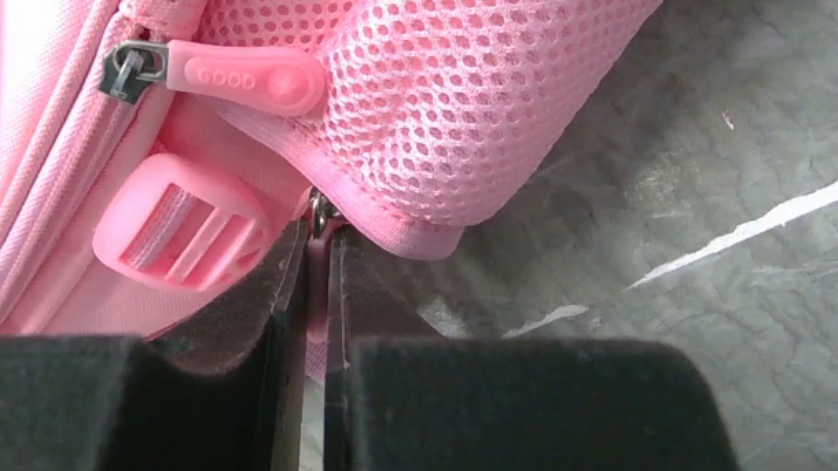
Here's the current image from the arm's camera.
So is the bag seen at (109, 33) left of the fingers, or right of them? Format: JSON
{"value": "left"}

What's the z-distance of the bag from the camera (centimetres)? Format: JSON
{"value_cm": 11.4}

